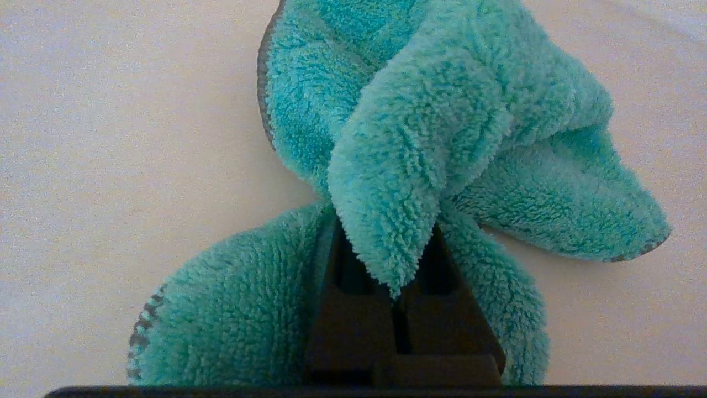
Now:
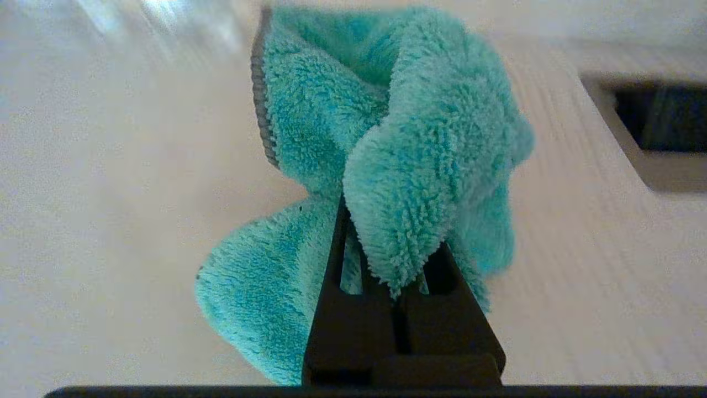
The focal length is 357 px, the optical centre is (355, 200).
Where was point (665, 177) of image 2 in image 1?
out of view
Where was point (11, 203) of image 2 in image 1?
out of view
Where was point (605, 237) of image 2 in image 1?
out of view
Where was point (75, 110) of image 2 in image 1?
out of view
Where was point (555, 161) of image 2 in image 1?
out of view
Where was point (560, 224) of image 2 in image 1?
out of view
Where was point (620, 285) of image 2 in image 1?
out of view
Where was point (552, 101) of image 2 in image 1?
out of view
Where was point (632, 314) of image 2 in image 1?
out of view
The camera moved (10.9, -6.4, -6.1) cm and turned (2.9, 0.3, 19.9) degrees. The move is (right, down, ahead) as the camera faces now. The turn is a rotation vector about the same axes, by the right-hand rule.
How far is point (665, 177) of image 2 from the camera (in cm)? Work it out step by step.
In image 1: out of view, so can't triangulate
Estimated depth: about 26.5 cm
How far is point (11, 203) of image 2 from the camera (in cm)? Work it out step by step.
In image 1: out of view, so can't triangulate
Estimated depth: about 22.8 cm
